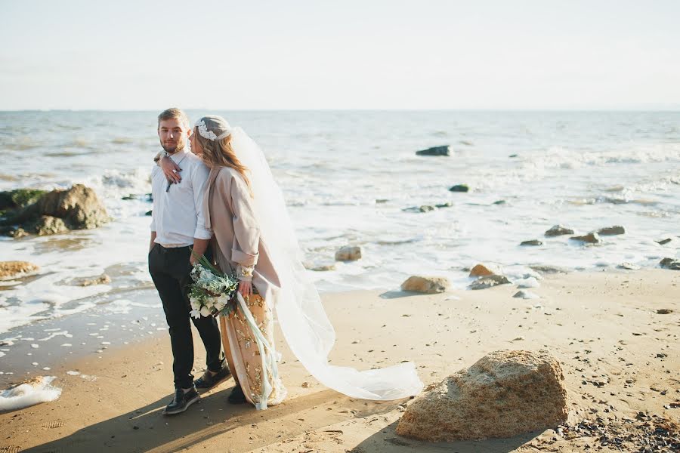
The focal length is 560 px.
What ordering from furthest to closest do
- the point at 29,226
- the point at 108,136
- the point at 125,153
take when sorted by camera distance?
1. the point at 108,136
2. the point at 125,153
3. the point at 29,226

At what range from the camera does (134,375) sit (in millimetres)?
4992

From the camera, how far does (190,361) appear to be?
4312 mm

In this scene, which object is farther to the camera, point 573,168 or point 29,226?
point 573,168

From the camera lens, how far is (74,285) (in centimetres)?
769

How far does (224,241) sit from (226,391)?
1333mm

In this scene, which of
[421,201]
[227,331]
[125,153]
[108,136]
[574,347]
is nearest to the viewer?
[227,331]

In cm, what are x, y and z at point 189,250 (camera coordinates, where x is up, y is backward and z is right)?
(-18, -416, -112)

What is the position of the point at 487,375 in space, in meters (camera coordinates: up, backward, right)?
(-0.98, -3.67, 0.97)

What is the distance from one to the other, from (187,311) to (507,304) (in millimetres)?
3845

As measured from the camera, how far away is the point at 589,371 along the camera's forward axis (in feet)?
14.8

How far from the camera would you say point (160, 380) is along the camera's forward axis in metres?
4.88

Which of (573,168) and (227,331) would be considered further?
(573,168)

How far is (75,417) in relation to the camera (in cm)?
423

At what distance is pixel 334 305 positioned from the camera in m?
6.93

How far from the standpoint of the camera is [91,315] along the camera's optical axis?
6.57 meters

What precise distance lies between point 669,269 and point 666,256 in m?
0.97

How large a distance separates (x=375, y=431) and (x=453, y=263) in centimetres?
537

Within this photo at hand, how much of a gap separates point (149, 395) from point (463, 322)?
323 centimetres

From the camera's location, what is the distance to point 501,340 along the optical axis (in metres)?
5.44

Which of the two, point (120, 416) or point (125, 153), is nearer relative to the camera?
point (120, 416)

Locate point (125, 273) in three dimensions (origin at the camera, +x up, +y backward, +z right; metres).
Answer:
(-0.70, -8.29, -3.17)

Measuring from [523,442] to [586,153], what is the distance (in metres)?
28.4
